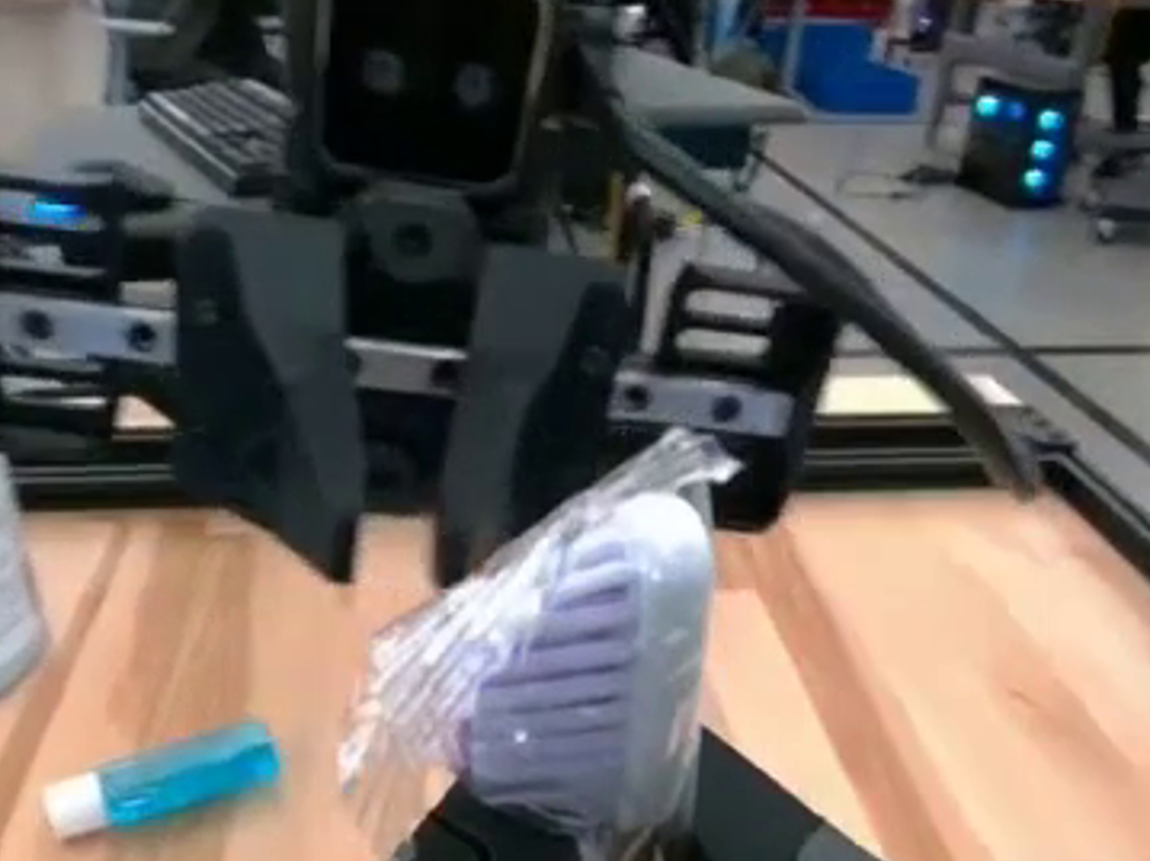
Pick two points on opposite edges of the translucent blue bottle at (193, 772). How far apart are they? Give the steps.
Real size: about 8.9 cm
Endpoints: (50, 817), (273, 747)
Apparent size = sqrt((273 - 50)^2 + (817 - 747)^2) = 234 px
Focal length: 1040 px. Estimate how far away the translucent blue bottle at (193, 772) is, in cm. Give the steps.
Distance from the camera = focal length * real size / apparent size = 1040 * 8.9 / 234 = 39.6 cm
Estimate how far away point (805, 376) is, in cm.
22.6
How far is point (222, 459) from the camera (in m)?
0.199
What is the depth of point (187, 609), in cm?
54.5
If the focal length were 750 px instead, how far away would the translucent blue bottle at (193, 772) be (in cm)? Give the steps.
Distance from the camera = focal length * real size / apparent size = 750 * 8.9 / 234 = 28.5 cm
